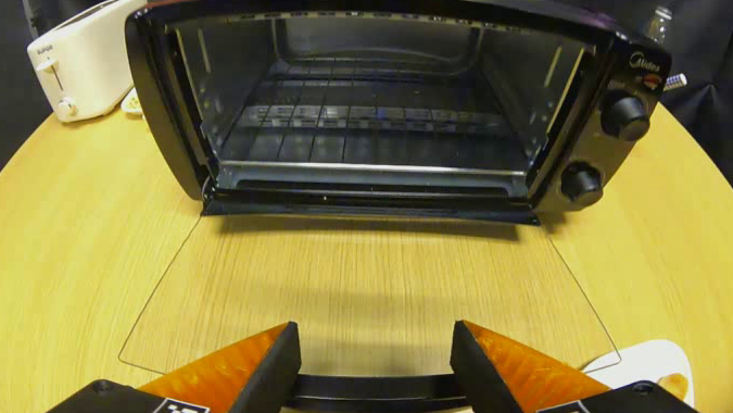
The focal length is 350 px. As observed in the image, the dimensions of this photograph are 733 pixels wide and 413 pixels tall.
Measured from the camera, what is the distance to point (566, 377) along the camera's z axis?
0.091m

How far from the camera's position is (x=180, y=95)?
7.23 inches

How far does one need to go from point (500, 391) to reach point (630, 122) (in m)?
0.180

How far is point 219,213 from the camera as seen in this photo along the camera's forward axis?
23.8cm

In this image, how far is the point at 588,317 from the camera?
201 millimetres

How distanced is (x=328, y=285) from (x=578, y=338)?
179 millimetres

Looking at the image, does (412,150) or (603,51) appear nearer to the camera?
(603,51)

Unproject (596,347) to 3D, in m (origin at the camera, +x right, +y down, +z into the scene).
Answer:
(0.158, 0.115, 0.185)

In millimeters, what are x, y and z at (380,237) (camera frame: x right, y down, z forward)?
(10, 26, 253)

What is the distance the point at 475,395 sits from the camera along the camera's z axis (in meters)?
0.109

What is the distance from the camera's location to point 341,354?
7.63 inches

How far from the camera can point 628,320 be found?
19.5 cm

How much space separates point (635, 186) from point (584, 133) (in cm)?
18.8

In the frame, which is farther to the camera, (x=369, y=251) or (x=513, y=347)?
(x=369, y=251)

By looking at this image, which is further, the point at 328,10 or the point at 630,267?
the point at 630,267

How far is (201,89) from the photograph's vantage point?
202 millimetres

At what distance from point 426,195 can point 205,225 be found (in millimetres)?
173
